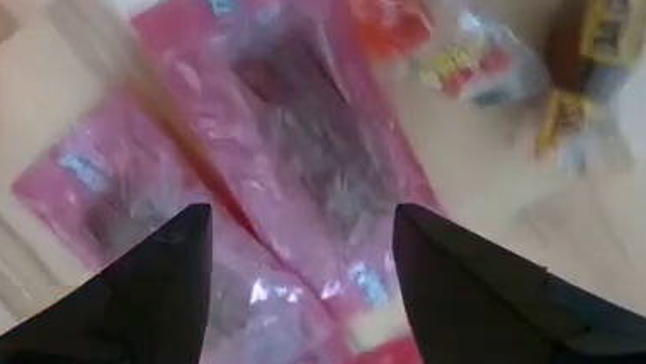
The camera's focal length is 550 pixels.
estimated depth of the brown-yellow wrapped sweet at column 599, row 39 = 15.3 cm
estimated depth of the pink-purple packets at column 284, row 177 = 17.0 cm
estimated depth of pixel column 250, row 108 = 16.1 cm
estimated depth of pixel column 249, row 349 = 19.3 cm
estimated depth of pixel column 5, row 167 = 16.6 cm
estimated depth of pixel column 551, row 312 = 7.0 cm
